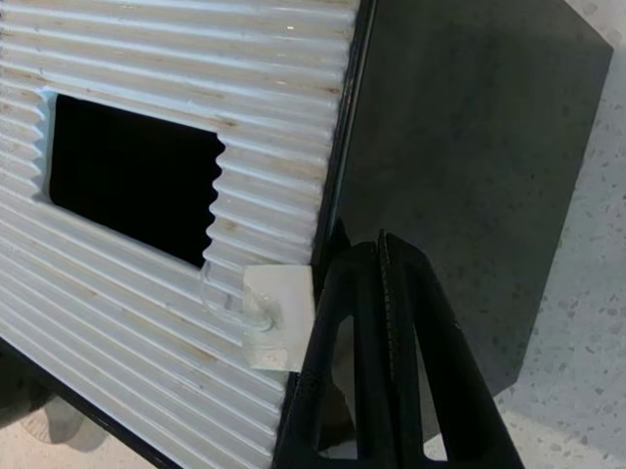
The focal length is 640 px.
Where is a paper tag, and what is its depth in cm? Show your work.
Pixel: (278, 297)
Edges: (278, 265), (278, 369)
Apparent size = 369 - 265 = 104 px
Physical size ≈ 2.1 cm
Depth = focal length · physical size / apparent size = 640 · 2.1 / 104 = 12.9 cm
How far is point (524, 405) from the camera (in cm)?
25.7
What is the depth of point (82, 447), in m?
0.452
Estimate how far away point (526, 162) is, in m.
0.188
